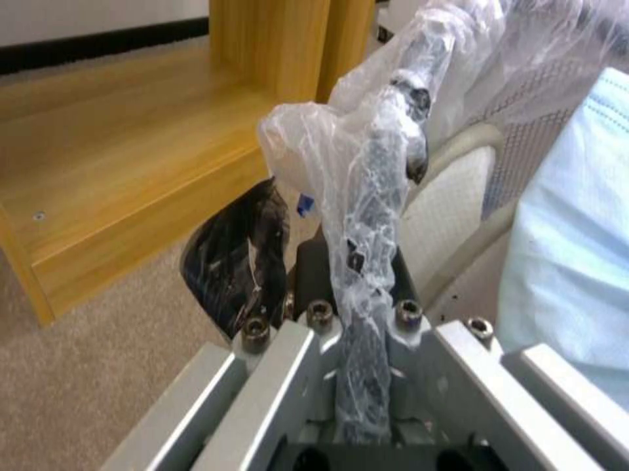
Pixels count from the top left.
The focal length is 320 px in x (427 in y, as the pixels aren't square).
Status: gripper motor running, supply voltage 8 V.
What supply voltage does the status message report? 8 V
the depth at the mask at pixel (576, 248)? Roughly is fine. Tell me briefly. It's 13 cm away.
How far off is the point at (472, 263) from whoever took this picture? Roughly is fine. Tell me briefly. The point at (472, 263) sits about 16 cm away.
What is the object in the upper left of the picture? It is a piece of light wooden furniture, like a shelf or cabinet.
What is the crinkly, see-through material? It is clear plastic wrap or a plastic bag.
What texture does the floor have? Speckled, like short carpet
